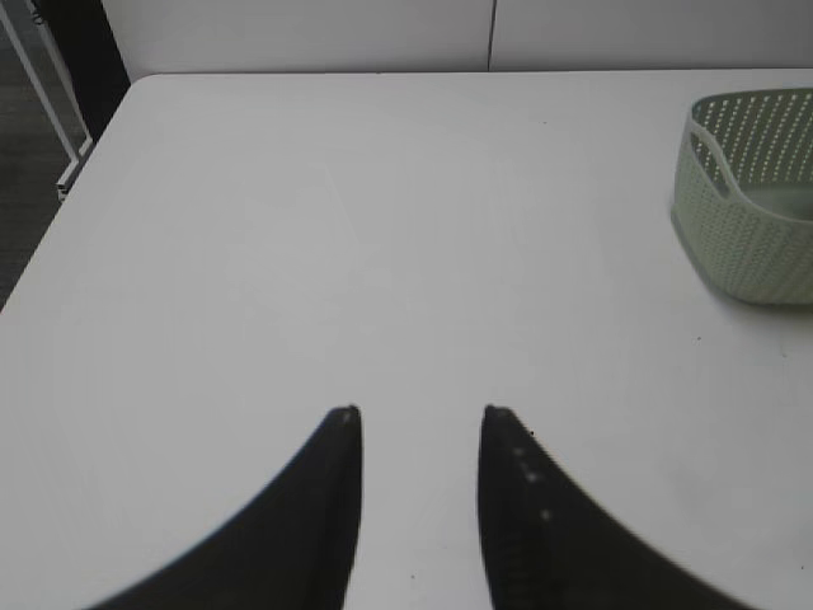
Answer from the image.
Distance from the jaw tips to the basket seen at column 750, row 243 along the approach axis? Approximately 28.0 cm.
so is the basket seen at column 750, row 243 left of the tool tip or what nope
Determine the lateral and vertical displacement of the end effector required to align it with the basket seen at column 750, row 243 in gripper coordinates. Right 21.1 cm, down 4.2 cm.
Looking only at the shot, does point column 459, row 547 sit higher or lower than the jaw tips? Lower.
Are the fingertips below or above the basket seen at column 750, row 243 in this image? Below.
